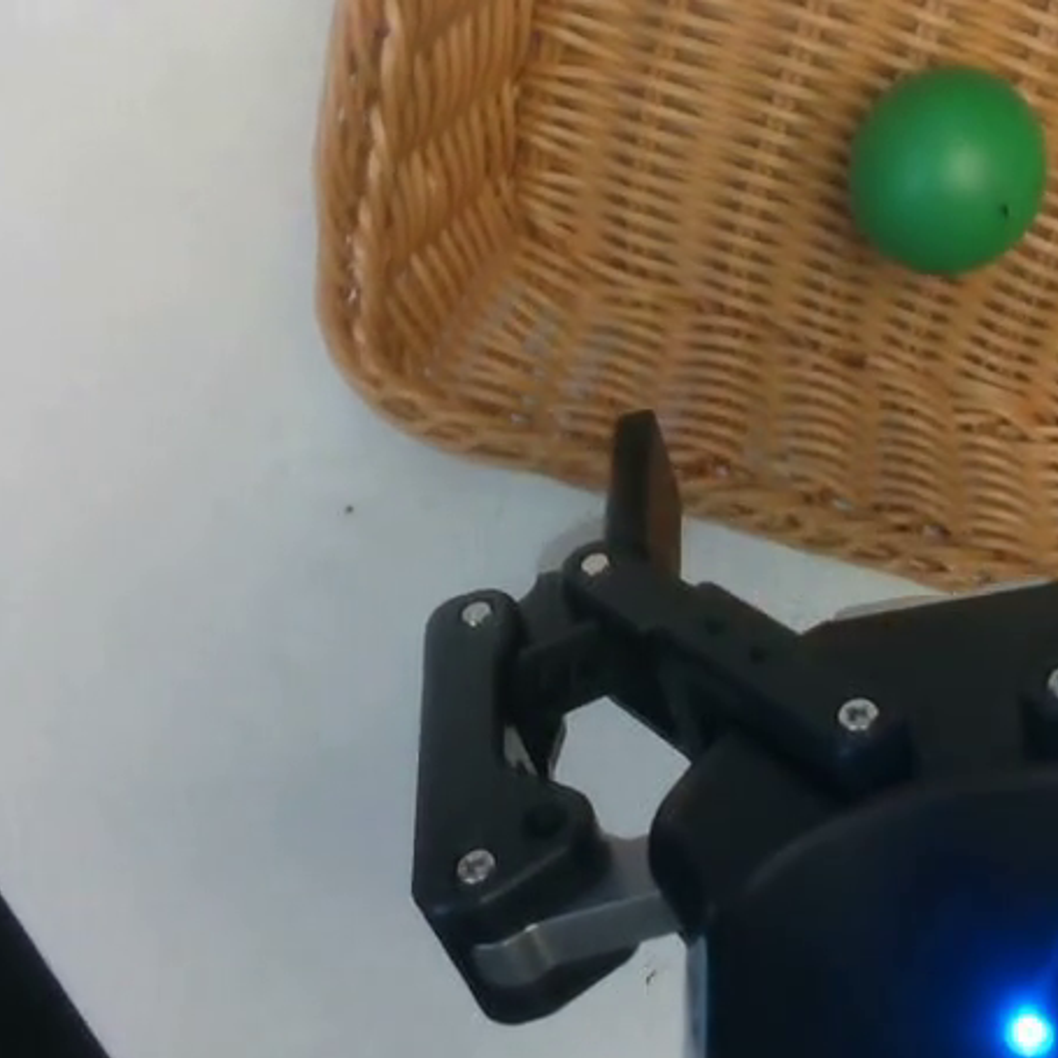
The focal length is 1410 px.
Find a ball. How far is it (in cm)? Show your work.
Location: (947, 173)
Opposite edges: (947, 66), (947, 273)
Apparent size = 273 − 66 = 207 px
Physical size ≈ 4.3 cm
Depth = focal length × physical size / apparent size = 1410 × 4.3 / 207 = 29.3 cm
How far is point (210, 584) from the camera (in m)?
0.430
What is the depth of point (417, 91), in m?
0.291
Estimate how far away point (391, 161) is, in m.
0.292
